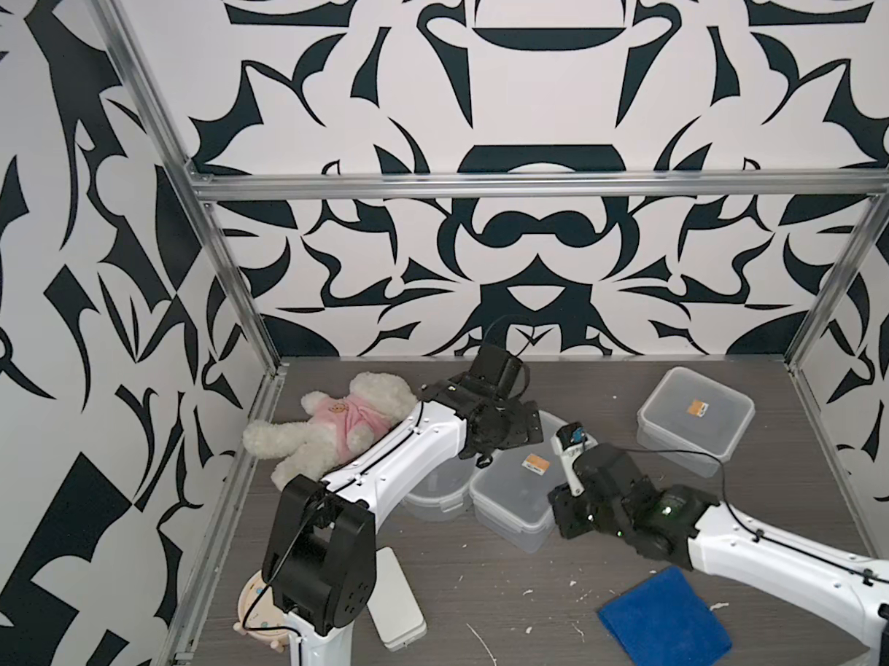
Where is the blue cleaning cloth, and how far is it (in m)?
(669, 629), 0.851 m
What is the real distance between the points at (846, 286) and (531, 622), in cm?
89.1
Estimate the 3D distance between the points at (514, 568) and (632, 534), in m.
0.36
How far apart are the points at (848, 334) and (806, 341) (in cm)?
11.1
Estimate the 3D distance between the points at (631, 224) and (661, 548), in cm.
66.9
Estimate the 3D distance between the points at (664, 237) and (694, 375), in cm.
27.6
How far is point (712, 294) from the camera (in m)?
1.14
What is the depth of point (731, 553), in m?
0.54
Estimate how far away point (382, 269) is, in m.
1.10
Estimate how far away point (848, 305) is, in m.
1.09
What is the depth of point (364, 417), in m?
1.02
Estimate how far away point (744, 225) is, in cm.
103.0
